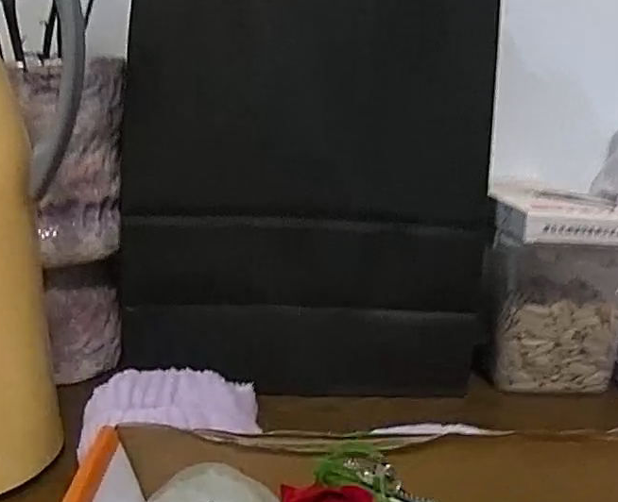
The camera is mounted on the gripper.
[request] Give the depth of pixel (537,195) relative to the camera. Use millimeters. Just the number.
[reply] 501
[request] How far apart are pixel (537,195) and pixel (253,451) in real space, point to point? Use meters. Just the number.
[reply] 0.310
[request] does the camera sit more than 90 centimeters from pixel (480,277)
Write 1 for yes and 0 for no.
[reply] 0
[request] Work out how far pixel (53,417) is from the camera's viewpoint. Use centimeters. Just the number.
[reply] 39.5
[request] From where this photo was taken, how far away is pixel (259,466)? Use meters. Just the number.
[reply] 0.295
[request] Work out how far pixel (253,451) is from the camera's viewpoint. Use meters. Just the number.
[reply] 0.296
